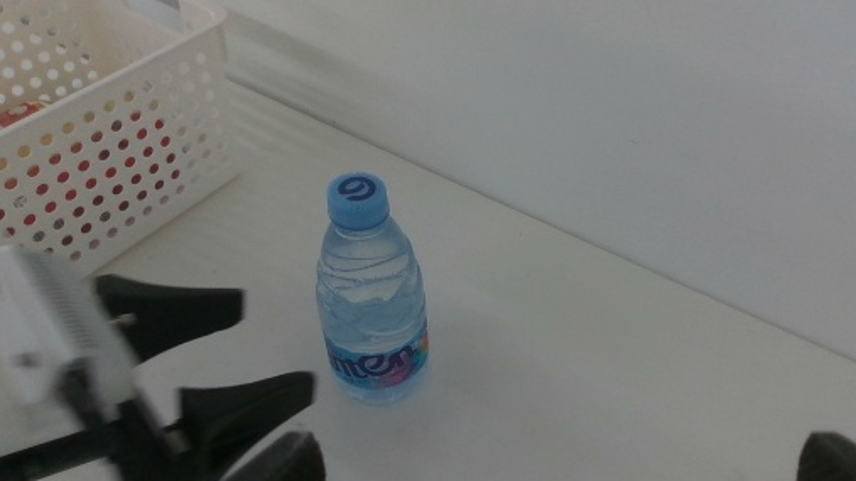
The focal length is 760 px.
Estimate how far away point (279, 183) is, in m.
0.659
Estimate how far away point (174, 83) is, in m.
0.554
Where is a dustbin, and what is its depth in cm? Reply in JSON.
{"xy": [97, 127], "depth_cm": 51.5}
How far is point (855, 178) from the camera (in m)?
0.490
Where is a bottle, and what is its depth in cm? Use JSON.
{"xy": [370, 299], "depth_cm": 43.7}
